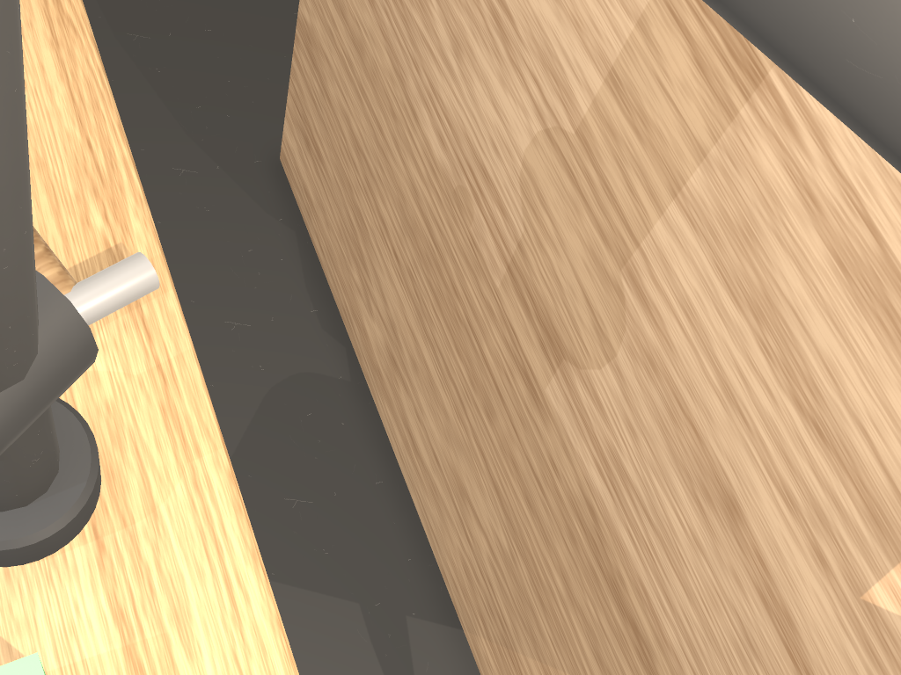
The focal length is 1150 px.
1. What's the range from the camera to the spot at [878, 409], in inches? No need to be exact. Tell me briefly.
The spot at [878, 409] sits about 24 inches away.
2. Which of these two is further from the camera: the spot at [48, 537], the spot at [325, 12]? Tell me briefly.
The spot at [325, 12], I'd say.
3. For my depth test, please say which of the spot at [372, 373] and the spot at [434, 61] is the farther object. Tell me briefly.
The spot at [372, 373], I'd say.
4. How far away does the spot at [166, 328] sit from the point where this was shot, in inches? No need to be exact. Tell me briefly.
That's 29 inches.
5. For this image, determine the depth of the spot at [50, 456]. Measure in inches. No need to be exact. Tell me briefly.
It's about 24 inches away.
6. Distance between the spot at [325, 12] and the spot at [878, 409] please
Measure in inches. No need to be exact. Tell me briefly.
About 35 inches, straight-line.
